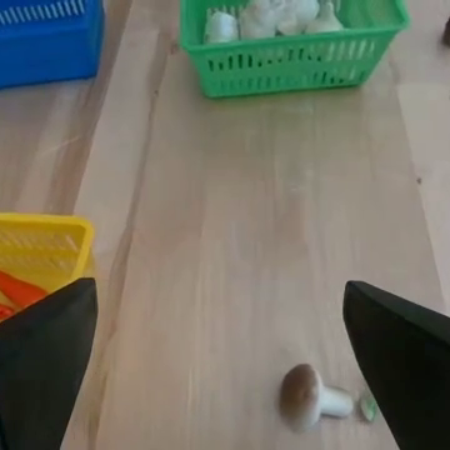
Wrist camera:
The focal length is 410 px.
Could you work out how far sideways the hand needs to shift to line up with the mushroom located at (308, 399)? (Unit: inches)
right by 2 inches
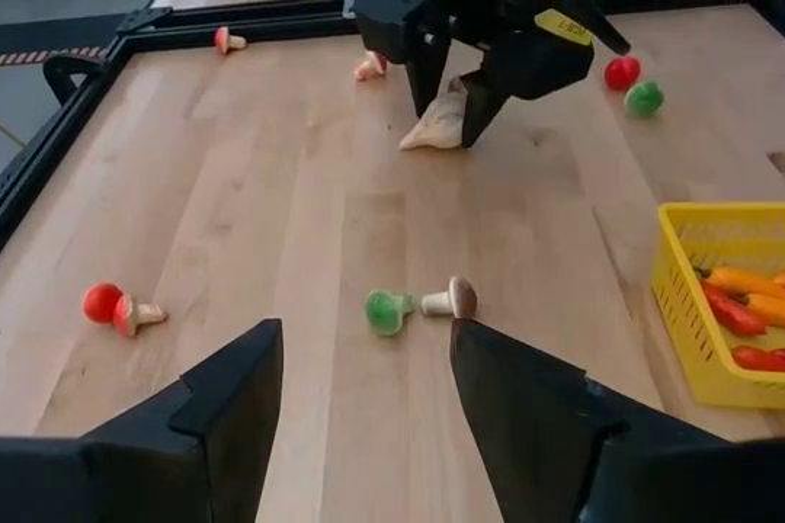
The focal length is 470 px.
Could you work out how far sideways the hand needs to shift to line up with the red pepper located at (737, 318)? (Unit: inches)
right by 9 inches
